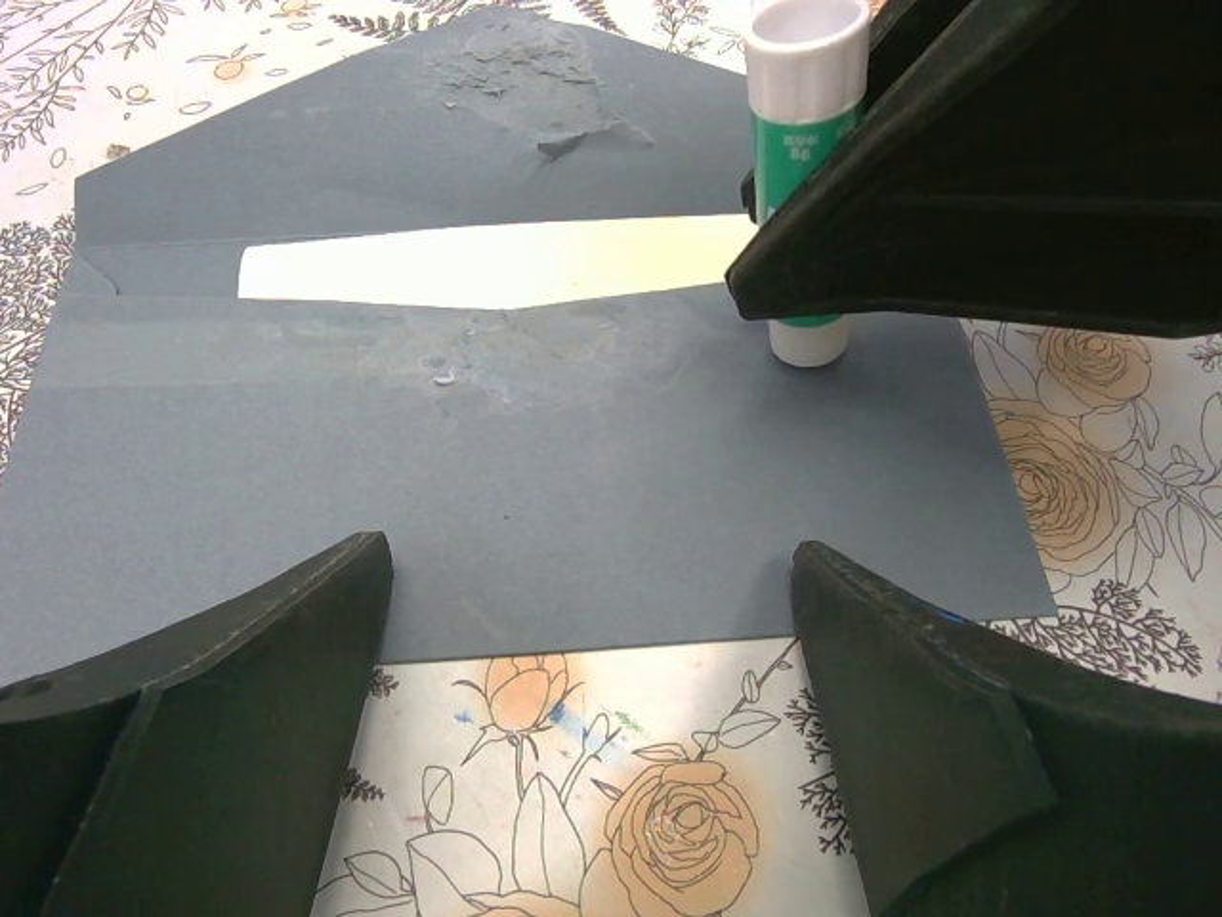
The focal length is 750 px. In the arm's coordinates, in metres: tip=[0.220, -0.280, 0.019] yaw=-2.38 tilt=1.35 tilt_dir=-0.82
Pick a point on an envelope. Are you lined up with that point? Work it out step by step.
Envelope: pixel (600, 472)
Going straight down, the gripper lands at: (588, 564)
Offset right in the image ≈ 0.002 m
Offset up in the image ≈ 0.021 m
Image right, in the arm's axes = (cos(yaw), sin(yaw)) = (cos(-2.38), sin(-2.38)) = (-0.724, -0.690)
Image up, in the arm's axes = (-sin(yaw), cos(yaw)) = (0.690, -0.724)
Move = offset right × image right + offset up × image up = 0.002 × (-0.724, -0.690) + 0.021 × (0.690, -0.724) = (0.013, -0.017) m
Target = tip + move = (0.220, -0.280) + (0.013, -0.017) = (0.233, -0.297) m
Length of the move = √(0.013² + (-0.017)²) = 0.021 m
Lined up (within 0.02 m)? 0.021 ≥ 0.02, so no
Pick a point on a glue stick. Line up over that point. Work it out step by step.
Glue stick: pixel (808, 46)
Going straight down, the gripper lands at: (588, 564)
Offset right in the image ≈ 0.032 m
Offset up in the image ≈ 0.057 m
Image right, in the arm's axes = (cos(yaw), sin(yaw)) = (cos(-2.38), sin(-2.38)) = (-0.724, -0.690)
Image up, in the arm's axes = (-sin(yaw), cos(yaw)) = (0.690, -0.724)
Move = offset right × image right + offset up × image up = 0.032 × (-0.724, -0.690) + 0.057 × (0.690, -0.724) = (0.016, -0.063) m
Target = tip + move = (0.220, -0.280) + (0.016, -0.063) = (0.236, -0.343) m
Length of the move = √(0.016² + (-0.063)²) = 0.065 m
Lined up already (within 0.02 m)? 0.065 ≥ 0.02, so no
